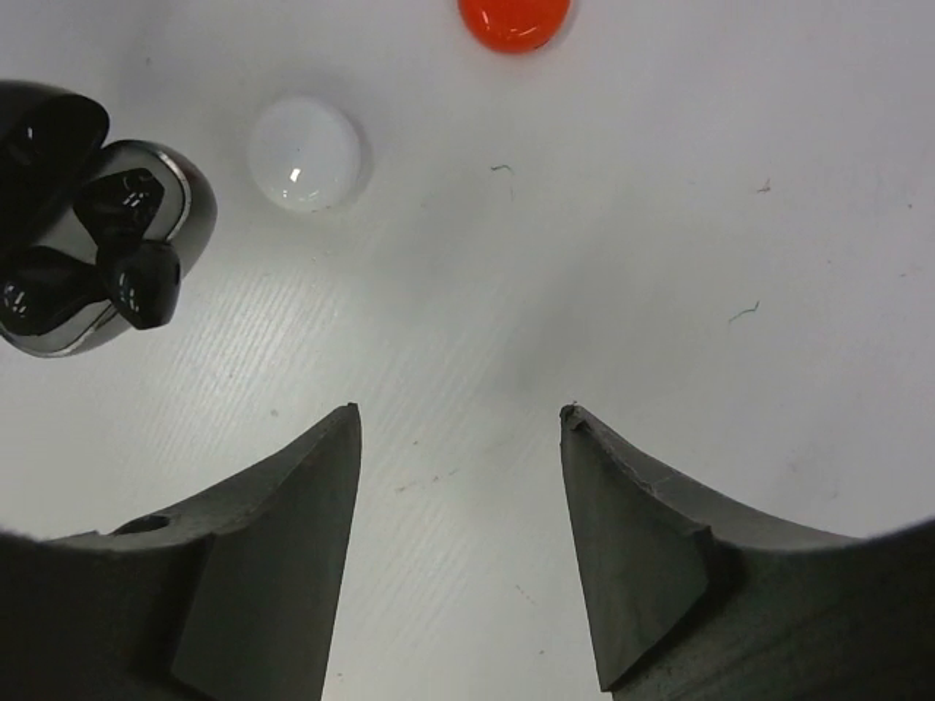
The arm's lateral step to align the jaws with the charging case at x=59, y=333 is 7.5 cm to the left.
